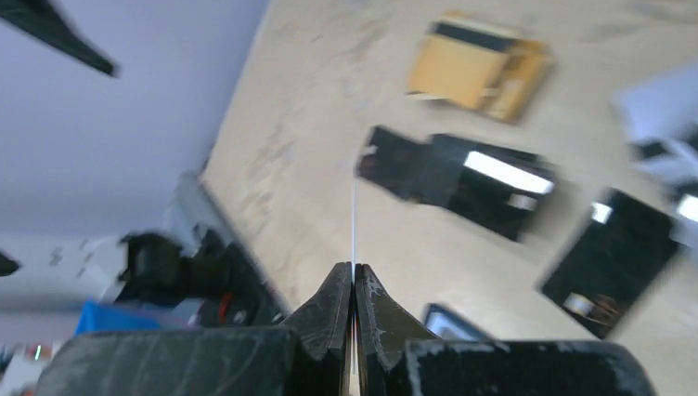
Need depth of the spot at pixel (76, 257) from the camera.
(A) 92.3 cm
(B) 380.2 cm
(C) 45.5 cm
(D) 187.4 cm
C
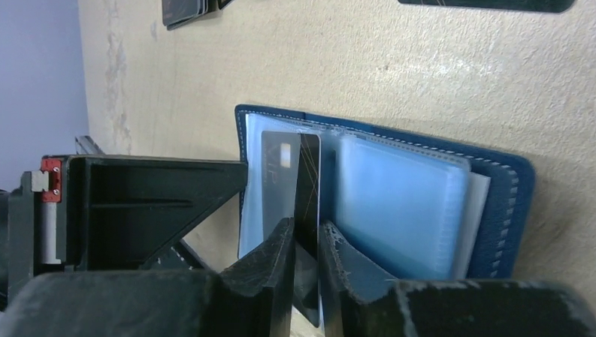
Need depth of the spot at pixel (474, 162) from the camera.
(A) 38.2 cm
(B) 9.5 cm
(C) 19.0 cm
B
